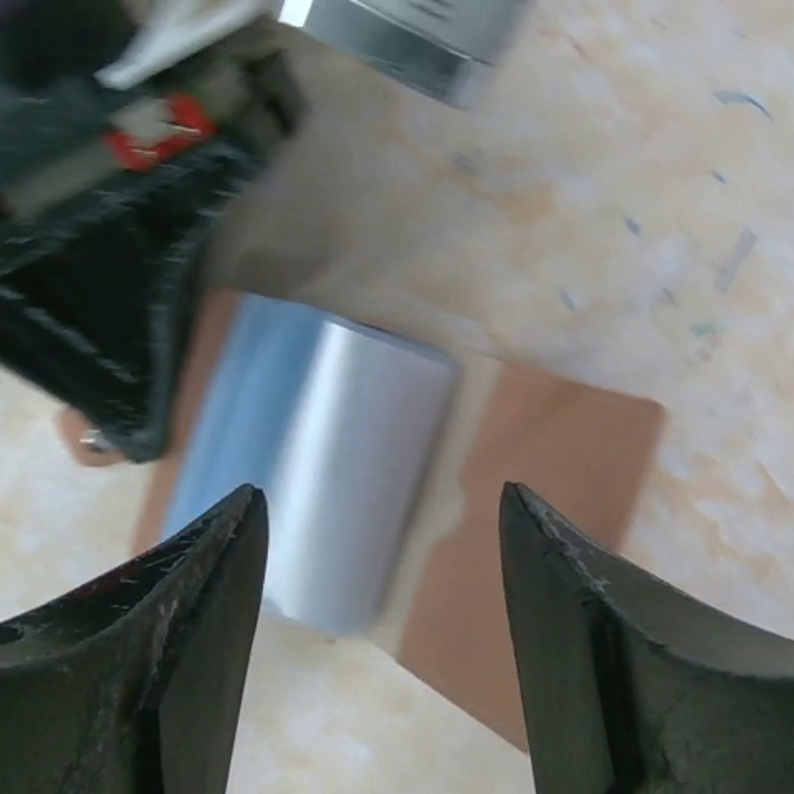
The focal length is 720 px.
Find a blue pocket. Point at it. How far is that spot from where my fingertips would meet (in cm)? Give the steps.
Where the fingertips would meet: at (383, 501), depth ≈ 14.9 cm
Blue pocket: at (330, 463), depth ≈ 22.1 cm
Ahead = object depth - fingertip depth = 22.1 - 14.9 = 7.2 cm
Right of the fingertips ≈ -1.8 cm
Down from the fingertips ≈ -0.1 cm
Straight-line distance = √(ahead² + right² + down²) = √(7.2² + (-1.8)² + (-0.1)²) = 7.4 cm
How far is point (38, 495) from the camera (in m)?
0.238
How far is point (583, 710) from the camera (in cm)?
8.6
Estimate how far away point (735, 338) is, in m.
0.252
